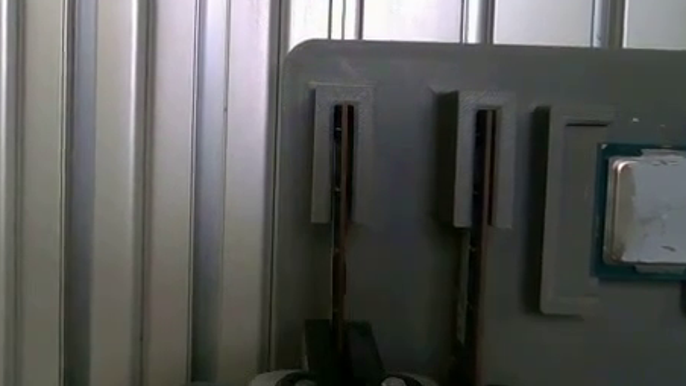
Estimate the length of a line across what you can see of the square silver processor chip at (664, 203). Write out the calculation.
Actual size ≈ 3.1 cm
Edge pixels: (661, 265), (668, 152)
Apparent size = √((668 − 661)² + (265 − 152)²) = 113 px
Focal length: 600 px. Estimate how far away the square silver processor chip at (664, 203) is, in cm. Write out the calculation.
Depth = focal length × actual size ÷ apparent size = 600 × 3.1 ÷ 113 = 16.5 cm
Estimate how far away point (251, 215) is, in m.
0.178
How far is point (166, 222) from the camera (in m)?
0.179
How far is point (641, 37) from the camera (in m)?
0.175
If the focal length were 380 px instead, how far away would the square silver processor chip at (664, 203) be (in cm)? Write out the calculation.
Depth = focal length × actual size ÷ apparent size = 380 × 3.1 ÷ 113 = 10.4 cm
